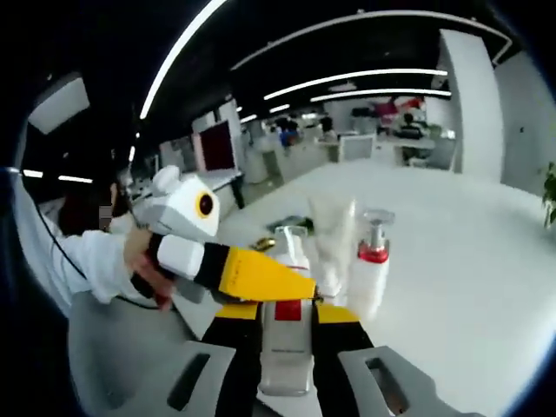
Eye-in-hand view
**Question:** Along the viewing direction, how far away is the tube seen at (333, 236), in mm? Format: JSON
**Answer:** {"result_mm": 216}

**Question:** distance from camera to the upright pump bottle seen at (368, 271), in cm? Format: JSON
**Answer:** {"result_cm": 19.3}

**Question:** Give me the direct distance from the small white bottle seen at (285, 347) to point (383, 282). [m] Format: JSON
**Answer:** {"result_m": 0.175}

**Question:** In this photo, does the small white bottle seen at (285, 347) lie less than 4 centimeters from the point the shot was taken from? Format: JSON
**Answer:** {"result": false}

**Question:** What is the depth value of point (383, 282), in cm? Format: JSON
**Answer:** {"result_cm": 20.2}

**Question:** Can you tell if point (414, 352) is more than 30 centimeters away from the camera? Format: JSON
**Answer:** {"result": false}

